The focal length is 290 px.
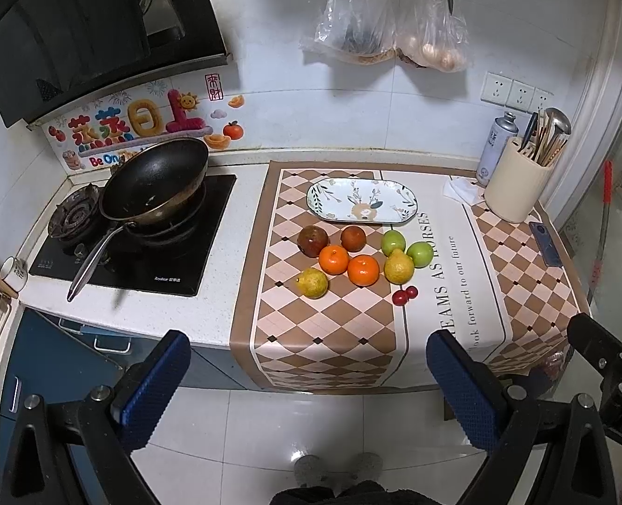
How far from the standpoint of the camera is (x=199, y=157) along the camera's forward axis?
653 millimetres

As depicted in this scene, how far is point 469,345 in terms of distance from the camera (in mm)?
483

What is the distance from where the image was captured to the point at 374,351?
49.2 cm

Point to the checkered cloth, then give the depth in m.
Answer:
(320,328), 0.519 m

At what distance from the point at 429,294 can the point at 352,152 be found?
47.2cm

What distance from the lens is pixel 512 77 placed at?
53.0 cm

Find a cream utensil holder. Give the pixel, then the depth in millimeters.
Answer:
(519,183), 572 millimeters

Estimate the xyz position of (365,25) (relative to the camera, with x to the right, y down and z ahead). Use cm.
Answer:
(10.9, -44.7, 42.4)

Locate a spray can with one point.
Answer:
(495, 145)

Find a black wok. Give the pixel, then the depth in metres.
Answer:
(154, 185), 0.702 metres

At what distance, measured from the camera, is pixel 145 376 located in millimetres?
76

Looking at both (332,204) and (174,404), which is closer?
(332,204)

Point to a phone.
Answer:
(546,243)

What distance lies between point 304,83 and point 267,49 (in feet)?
0.435

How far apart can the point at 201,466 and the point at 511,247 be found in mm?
1404

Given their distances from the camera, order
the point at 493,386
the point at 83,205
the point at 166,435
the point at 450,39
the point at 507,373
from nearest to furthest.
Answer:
1. the point at 493,386
2. the point at 450,39
3. the point at 507,373
4. the point at 83,205
5. the point at 166,435

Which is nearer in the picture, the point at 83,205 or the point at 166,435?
the point at 83,205

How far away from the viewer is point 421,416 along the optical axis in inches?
41.04

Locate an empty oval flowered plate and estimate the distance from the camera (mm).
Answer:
(362, 206), 700 mm

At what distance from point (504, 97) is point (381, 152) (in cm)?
42.5

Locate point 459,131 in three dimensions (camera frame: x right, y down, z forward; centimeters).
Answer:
(44.2, -35.8, 71.3)

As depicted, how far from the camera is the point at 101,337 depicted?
1.866 feet

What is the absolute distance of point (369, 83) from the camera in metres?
0.629
